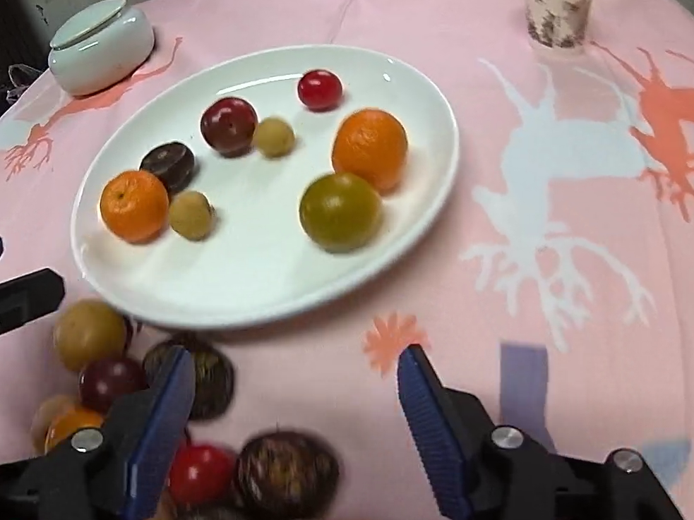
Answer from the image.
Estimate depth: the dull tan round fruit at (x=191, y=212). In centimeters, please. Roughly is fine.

25 cm.

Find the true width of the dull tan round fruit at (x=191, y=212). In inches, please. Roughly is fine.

1 in, roughly.

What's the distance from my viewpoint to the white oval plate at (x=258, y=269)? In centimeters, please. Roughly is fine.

Looks like 24 cm.

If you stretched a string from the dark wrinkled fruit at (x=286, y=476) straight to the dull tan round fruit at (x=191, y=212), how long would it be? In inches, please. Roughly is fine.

roughly 6 in

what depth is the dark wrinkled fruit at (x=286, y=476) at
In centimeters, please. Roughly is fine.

Looks like 16 cm.

